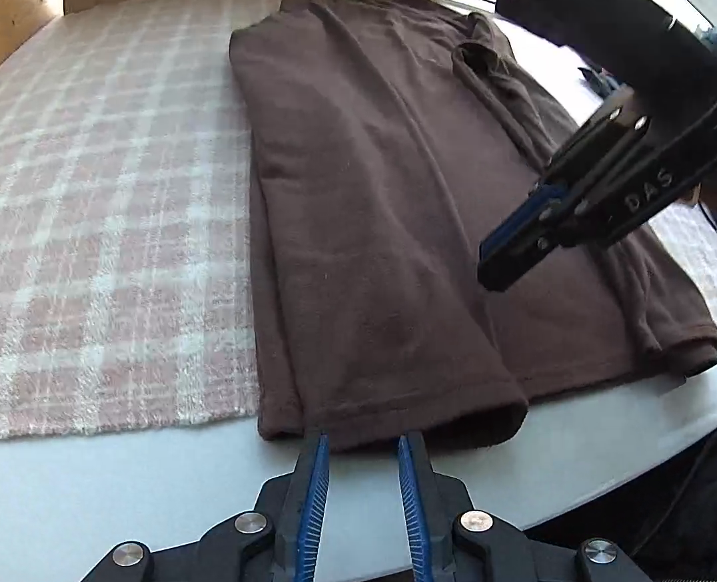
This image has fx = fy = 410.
please estimate depth for the point at <99, 442>
Around 147 mm
please estimate depth for the point at <622, 295>
Around 249 mm
please estimate depth for the point at <86, 505>
Around 130 mm
please estimate depth for the point at <134, 287>
Around 195 mm
